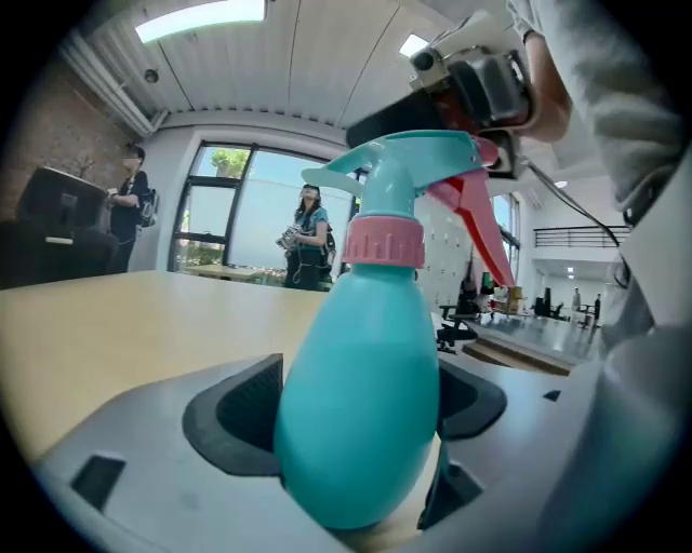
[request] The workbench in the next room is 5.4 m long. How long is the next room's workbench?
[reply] 5.4 m
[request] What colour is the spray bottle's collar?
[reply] The collar is pink.
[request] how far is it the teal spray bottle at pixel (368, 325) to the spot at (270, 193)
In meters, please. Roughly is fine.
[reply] About 2.7 meters
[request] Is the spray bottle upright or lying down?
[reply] Upright
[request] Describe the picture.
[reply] A teal spray bottle with a pink collar and trigger is between dark gripper fingers at a light table, with two people standing near large windows in the background.
